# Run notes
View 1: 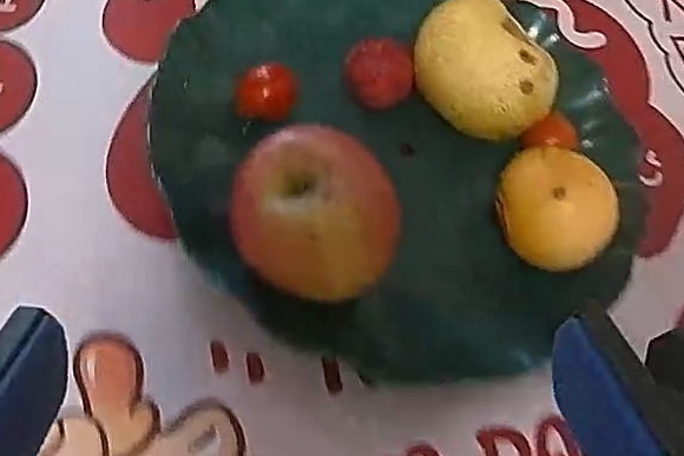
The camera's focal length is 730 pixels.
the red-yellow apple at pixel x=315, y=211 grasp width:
7 cm.
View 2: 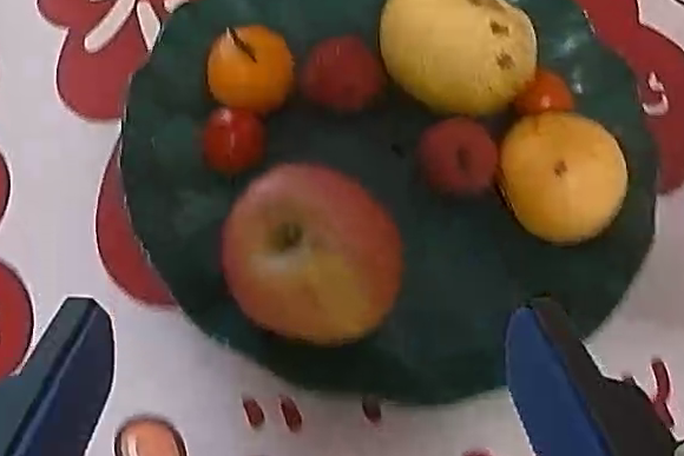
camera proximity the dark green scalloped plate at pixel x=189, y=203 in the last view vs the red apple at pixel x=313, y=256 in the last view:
The red apple.
